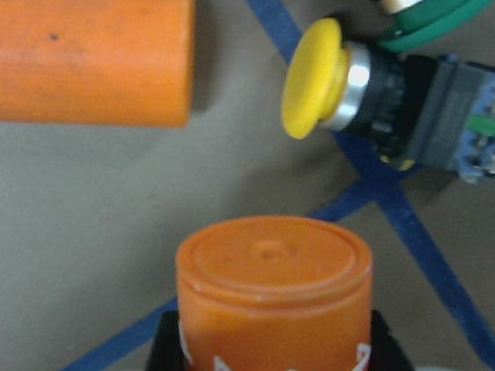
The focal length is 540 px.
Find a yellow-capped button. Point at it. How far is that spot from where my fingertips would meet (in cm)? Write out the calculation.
Where the fingertips would meet: at (268, 340), depth ~ 16.0 cm
Yellow-capped button: at (318, 71), depth ~ 17.4 cm
Ahead = object depth - fingertip depth = 17.4 - 16.0 = 1.4 cm
Right of the fingertips ~ 1.7 cm
Down from the fingertips ~ -8.2 cm
Straight-line distance = sqrt(ahead**2 + right**2 + down**2) = sqrt(1.4**2 + 1.7**2 + (-8.2)**2) = 8.5 cm
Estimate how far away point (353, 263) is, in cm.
12.5
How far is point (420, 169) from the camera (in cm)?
22.2
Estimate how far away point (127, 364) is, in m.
0.245
